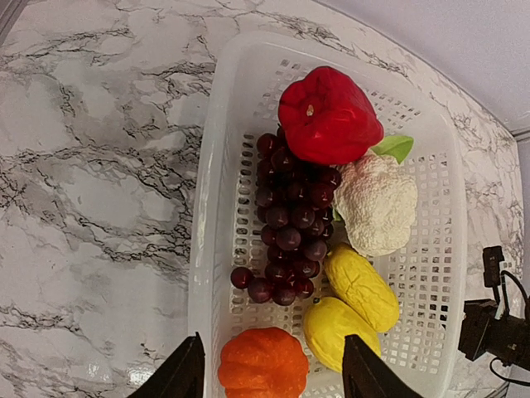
In image coordinates, the red pepper at 328,119 lies on the following side of the gripper: right.
With the basket at 260,62 and the green leaf at 394,145 compared, the object at the greater distance from the fingertips is the green leaf.
For the cauliflower at 376,195 to be centred across the width of the image, it must move to the left.
depth from camera, the green leaf at 394,145 vs the red pepper at 328,119: farther
Vertical direction in the photo, the cauliflower at 376,195 to the red pepper at 328,119: up.
